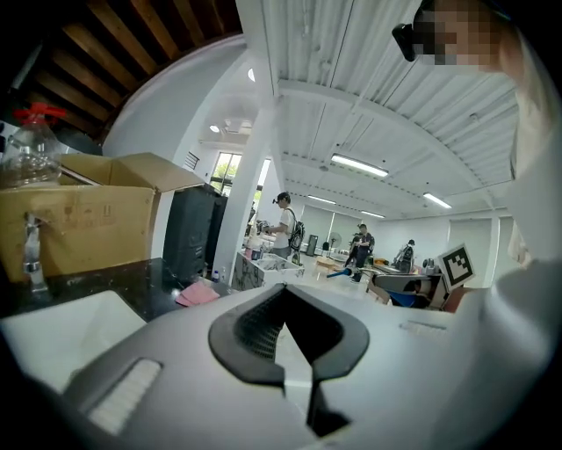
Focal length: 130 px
How far off is the surface at (x=339, y=173) from whoever took this picture?
(1) 18 ft
(2) 5 ft
(3) 10 ft
3
Please report the distance between the lens and the surface at (x=308, y=130).
(1) 12 ft
(2) 4 ft
(3) 21 ft
(4) 7 ft
4
What's the distance to the surface at (x=270, y=129) from the camera position?
(1) 7 ft
(2) 3 ft
(3) 12 ft
(4) 5 ft
4
What's the distance to the surface at (x=262, y=257) from the camera position?
(1) 4 ft
(2) 8 ft
(3) 2 ft
(4) 1 ft
1
By how much does the camera's distance to the surface at (x=241, y=236) exceed its distance to the surface at (x=259, y=264)? No need to be exact.
1 ft
How far back from the lens is the surface at (x=357, y=141)?
(1) 11 ft
(2) 6 ft
2
The surface at (x=308, y=130) to the surface at (x=270, y=129), how far?
(1) 2 ft
(2) 3 ft
2
